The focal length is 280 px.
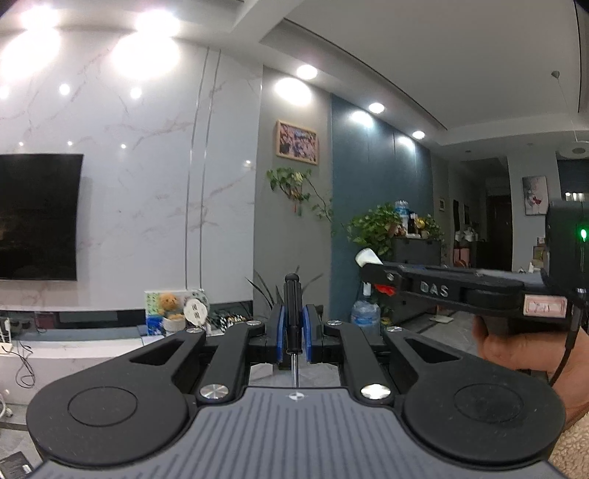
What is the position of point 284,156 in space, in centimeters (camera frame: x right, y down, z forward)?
(-9.0, -72.7, 213.5)

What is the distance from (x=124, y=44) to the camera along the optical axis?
4.062 feet

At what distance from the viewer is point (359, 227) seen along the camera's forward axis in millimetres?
2522

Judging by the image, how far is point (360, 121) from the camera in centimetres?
274.1

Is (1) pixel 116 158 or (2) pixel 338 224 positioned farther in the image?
(2) pixel 338 224

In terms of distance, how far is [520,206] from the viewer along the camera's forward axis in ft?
10.185

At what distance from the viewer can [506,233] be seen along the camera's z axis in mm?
4475

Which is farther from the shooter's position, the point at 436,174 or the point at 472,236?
the point at 472,236

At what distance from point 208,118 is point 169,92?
13.63 inches

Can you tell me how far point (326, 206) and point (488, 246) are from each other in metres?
4.323

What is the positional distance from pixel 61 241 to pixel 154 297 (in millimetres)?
676

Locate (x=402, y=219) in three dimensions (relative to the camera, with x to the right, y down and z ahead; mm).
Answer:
(1159, -303, 2833)

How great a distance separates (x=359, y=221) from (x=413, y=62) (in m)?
1.731

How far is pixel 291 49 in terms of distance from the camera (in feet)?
6.022

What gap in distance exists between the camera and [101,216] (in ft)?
4.318

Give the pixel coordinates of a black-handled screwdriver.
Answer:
(293, 313)

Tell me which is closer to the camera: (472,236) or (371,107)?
(371,107)

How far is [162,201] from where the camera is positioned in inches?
61.40

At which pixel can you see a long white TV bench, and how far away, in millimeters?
(85, 343), 1198 millimeters
